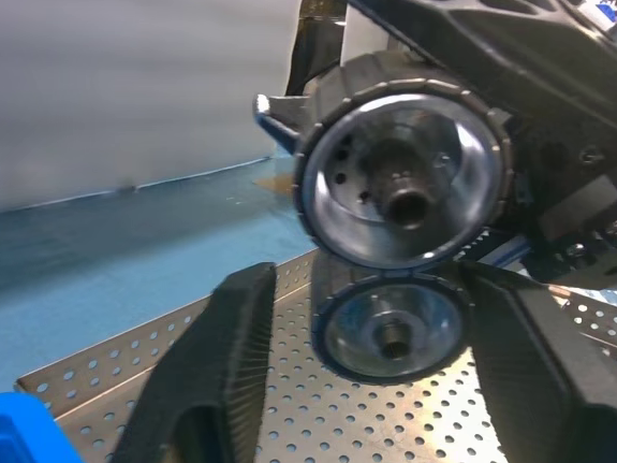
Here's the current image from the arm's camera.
- Distance, point (593,118) to point (558,196) in centimetres? Return JSON.
- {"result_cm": 2.2}
- What's the camera depth reading for point (593,118) in centimetres? Return JSON.
- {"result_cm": 8.2}
- Depth reading at point (558,196) in centimetres? Return JSON.
- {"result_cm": 9.9}
- Depth comparison between point (478,30) and point (423,398): which is farther? Return JSON.
- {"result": "point (423,398)"}
- Does point (463,33) lie beyond 3 centimeters of the camera? Return JSON.
- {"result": true}
- How distant is point (463,33) from point (423,398) in centimetres? Return JSON.
- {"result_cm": 29.2}
- Point (422,24) is how far from the camera in centimetres? Return JSON.
- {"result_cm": 7.4}
